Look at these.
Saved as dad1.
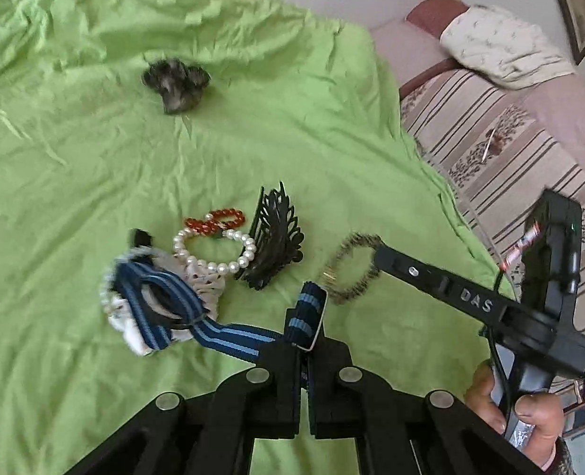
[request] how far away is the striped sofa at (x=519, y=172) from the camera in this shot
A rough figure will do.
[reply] Depth: 17 inches.
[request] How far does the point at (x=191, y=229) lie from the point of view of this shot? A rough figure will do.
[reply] About 10 inches from the camera.
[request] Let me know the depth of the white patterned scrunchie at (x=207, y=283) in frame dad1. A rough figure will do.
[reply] Maybe 8 inches.
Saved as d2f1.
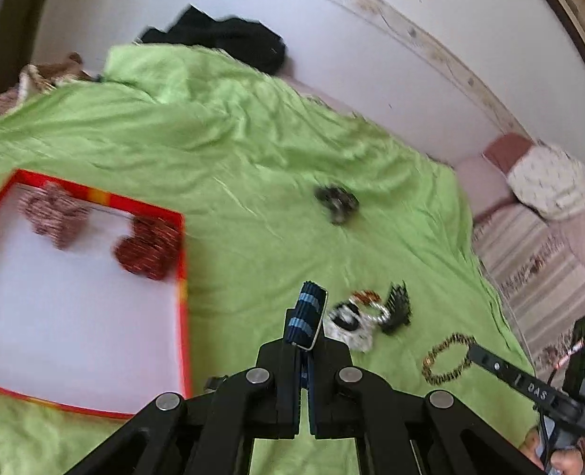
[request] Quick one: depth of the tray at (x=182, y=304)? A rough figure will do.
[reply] About 11 inches.
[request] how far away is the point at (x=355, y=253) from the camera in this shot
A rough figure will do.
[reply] Roughly 22 inches.
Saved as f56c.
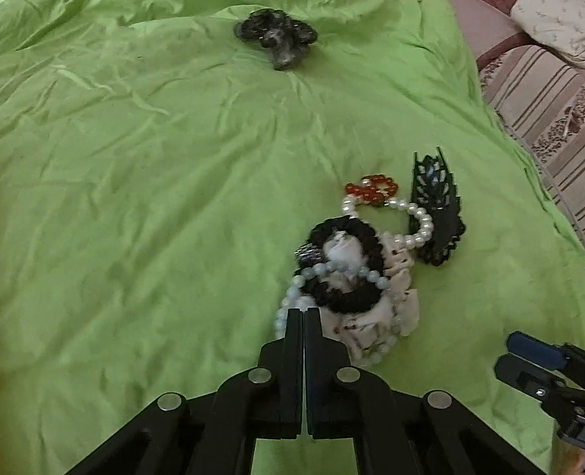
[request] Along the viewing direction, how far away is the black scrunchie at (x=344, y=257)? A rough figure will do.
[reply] It's roughly 6 inches from the lens.
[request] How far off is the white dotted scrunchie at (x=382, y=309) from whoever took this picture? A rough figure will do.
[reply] Around 5 inches.
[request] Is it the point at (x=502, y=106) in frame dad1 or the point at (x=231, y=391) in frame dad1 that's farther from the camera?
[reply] The point at (x=502, y=106) in frame dad1 is further.
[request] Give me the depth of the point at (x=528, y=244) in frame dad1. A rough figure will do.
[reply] Approximately 5 inches.
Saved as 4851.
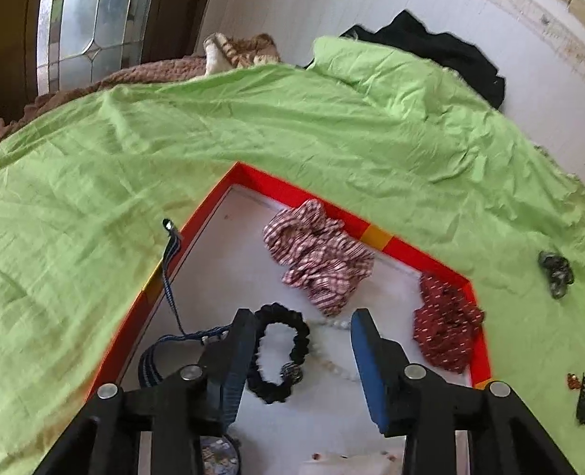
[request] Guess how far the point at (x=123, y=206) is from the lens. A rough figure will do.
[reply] Its depth is about 8 inches.
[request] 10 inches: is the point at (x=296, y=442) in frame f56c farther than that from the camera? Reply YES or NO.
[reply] NO
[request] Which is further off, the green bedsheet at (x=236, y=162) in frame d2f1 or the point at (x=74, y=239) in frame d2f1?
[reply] The green bedsheet at (x=236, y=162) in frame d2f1 is further away.
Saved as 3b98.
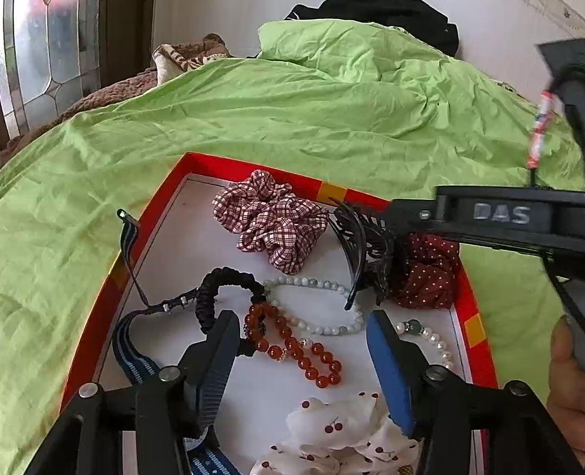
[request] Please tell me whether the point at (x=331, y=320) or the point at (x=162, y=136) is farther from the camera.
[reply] The point at (x=162, y=136) is further.
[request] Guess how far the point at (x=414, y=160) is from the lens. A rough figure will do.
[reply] Estimated at 16 inches.
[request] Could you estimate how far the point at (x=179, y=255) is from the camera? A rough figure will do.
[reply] Depth: 8 inches.
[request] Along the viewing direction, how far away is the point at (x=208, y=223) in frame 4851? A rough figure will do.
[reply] That's 8 inches.
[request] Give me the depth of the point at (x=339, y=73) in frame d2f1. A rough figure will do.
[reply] Estimated at 33 inches.
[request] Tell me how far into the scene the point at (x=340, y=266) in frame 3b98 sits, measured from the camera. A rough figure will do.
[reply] It's about 9 inches away.
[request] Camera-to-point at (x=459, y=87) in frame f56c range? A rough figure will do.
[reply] Depth: 17 inches.
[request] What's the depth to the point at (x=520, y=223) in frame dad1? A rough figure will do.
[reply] Around 17 inches.
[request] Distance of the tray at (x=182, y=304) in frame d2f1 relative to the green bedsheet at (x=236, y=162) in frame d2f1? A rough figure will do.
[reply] About 16 inches apart.
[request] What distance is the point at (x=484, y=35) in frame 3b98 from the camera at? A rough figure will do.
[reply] Depth: 21 inches.
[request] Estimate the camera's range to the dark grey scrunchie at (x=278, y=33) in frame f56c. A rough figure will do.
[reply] Roughly 11 inches.
